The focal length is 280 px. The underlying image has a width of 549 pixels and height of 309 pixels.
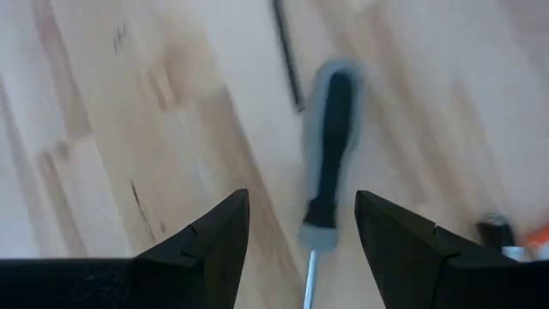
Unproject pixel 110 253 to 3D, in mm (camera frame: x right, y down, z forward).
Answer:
(-103, 60, 167)

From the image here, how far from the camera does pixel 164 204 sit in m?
0.168

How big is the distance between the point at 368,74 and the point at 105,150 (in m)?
0.170

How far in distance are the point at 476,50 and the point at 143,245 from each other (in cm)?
23.5

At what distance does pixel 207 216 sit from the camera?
0.079 meters

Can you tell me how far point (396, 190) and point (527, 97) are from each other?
97 millimetres

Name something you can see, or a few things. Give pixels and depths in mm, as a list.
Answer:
- grey-and-black-handled screwdriver (326, 154): 145 mm

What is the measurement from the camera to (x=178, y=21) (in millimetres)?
177

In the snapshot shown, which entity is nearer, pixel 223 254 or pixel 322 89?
pixel 223 254

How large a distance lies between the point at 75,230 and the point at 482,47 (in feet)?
0.900

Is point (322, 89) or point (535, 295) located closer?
point (535, 295)

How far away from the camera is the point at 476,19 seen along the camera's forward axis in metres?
0.169

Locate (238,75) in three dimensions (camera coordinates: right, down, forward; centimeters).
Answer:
(-2.5, -5.1, 17.3)

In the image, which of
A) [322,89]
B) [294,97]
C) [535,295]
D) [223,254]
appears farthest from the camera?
[294,97]

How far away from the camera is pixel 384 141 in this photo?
166mm

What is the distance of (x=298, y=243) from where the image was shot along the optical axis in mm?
163

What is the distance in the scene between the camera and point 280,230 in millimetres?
164

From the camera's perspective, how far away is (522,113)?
16.3 cm
